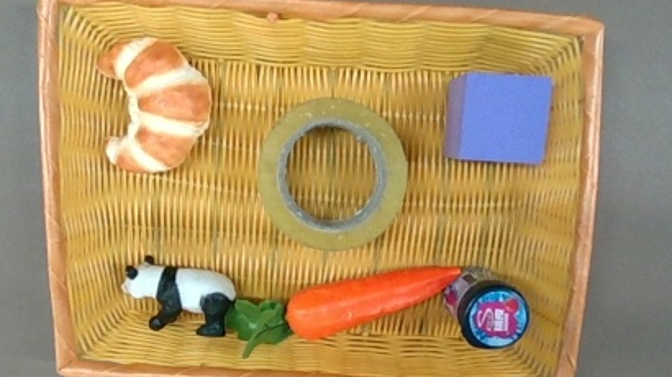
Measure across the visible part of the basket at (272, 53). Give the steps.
Physical size ≈ 39.4 cm
Edge pixels: (45, 178), (593, 209)
Apparent size = √((593 − 45)² + (209 − 178)²) = 549 px
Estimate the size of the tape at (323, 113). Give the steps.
Physical size ≈ 11.0 cm
Edge pixels: (332, 99), (332, 249)
Apparent size = 249 − 99 = 150 px
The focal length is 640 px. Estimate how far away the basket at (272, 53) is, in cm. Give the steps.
Depth = focal length × physical size ÷ apparent size = 640 × 39.4 ÷ 549 = 45.9 cm
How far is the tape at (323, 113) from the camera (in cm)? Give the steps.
Depth = focal length × physical size ÷ apparent size = 640 × 11.0 ÷ 150 = 46.9 cm
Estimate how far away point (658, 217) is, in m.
0.52
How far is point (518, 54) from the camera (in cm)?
47.1
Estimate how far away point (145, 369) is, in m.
0.48
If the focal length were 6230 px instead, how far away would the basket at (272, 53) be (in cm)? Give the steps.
Depth = focal length × physical size ÷ apparent size = 6230 × 39.4 ÷ 549 = 447.1 cm
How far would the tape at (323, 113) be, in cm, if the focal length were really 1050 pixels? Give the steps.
Depth = focal length × physical size ÷ apparent size = 1050 × 11.0 ÷ 150 = 77.0 cm
